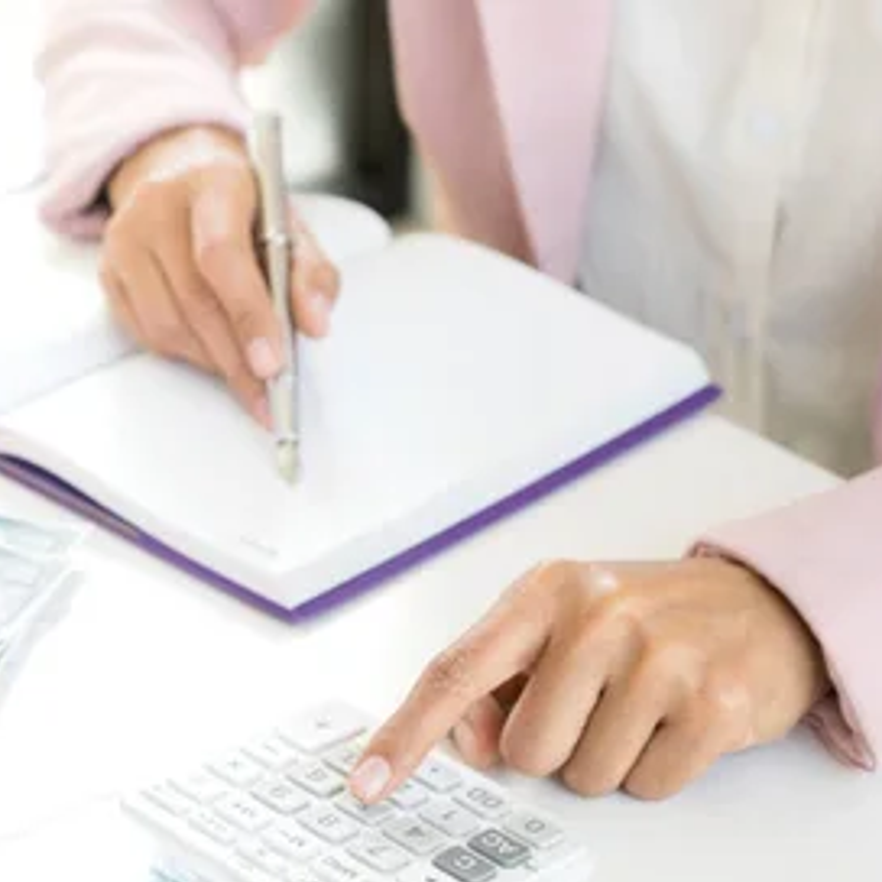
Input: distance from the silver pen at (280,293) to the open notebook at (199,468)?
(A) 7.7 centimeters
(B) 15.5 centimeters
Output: (A)
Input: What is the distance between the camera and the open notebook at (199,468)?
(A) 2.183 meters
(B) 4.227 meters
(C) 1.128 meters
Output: (C)
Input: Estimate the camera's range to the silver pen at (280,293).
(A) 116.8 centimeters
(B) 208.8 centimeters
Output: (A)
